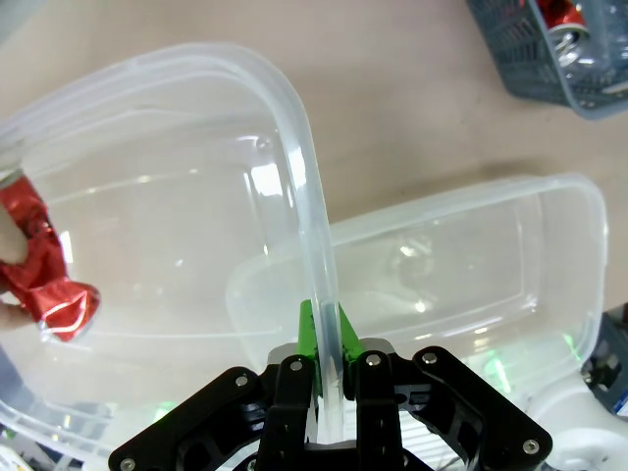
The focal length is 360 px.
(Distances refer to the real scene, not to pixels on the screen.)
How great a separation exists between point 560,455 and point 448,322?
25.7cm

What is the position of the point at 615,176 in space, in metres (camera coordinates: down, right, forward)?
(-0.076, 0.343, 0.296)

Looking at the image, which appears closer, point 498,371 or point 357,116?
point 357,116

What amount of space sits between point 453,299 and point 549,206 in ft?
0.482

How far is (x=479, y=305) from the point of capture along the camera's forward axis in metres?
0.368

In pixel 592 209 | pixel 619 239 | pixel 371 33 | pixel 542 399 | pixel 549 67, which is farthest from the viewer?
pixel 542 399

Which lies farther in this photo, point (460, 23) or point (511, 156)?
point (511, 156)

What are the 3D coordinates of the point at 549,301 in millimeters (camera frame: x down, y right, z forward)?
(70, 280, 358)

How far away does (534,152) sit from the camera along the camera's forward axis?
0.302 m

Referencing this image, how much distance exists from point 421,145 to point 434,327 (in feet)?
0.663

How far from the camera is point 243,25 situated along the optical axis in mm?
284

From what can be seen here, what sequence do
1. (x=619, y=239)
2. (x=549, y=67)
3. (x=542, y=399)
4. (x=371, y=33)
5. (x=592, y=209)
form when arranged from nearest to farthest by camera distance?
(x=549, y=67) → (x=592, y=209) → (x=371, y=33) → (x=619, y=239) → (x=542, y=399)

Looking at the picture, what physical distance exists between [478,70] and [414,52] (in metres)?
0.063

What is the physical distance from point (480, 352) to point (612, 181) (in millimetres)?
263

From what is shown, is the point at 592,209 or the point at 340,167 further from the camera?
the point at 340,167

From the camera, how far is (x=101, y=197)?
13.19 inches

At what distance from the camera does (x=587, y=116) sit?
177 millimetres

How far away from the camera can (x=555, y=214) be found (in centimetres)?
31.7

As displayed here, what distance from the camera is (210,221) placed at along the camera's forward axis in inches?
12.85

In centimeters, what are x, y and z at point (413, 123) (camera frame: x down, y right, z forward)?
(-11.0, 9.1, 30.6)

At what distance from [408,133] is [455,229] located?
0.107m

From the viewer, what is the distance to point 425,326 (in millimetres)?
383

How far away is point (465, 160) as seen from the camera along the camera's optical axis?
31.3cm
